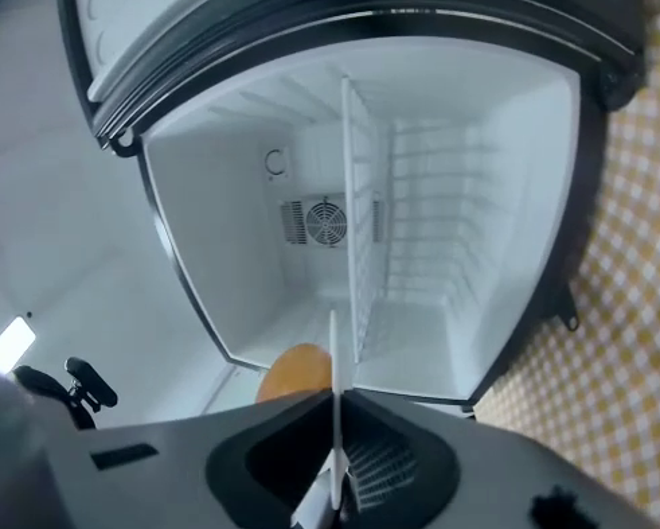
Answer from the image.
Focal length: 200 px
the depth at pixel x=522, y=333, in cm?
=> 15.3 centimetres.
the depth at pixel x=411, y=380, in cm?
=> 25.8 centimetres.
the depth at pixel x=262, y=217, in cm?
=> 39.6 centimetres.
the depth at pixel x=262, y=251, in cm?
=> 40.5 centimetres.
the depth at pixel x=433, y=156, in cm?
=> 28.2 centimetres.
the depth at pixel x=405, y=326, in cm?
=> 35.3 centimetres.
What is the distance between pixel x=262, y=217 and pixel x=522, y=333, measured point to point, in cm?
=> 44.4 centimetres.
